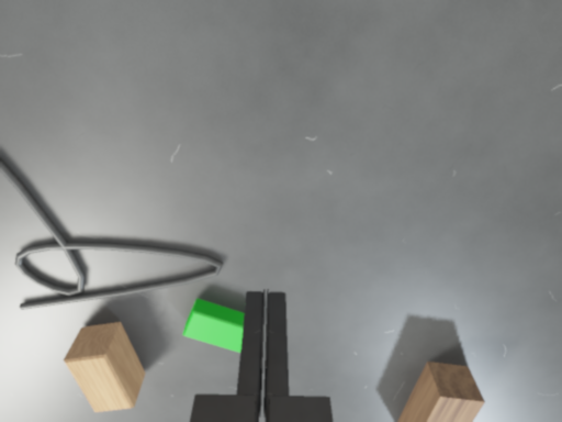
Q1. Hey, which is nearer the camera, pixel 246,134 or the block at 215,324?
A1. Pixel 246,134 is nearer.

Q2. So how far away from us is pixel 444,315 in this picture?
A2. Approximately 30.5 cm.

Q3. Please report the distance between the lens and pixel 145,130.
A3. Approximately 23.7 cm.

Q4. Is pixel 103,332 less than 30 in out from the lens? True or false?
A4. True.

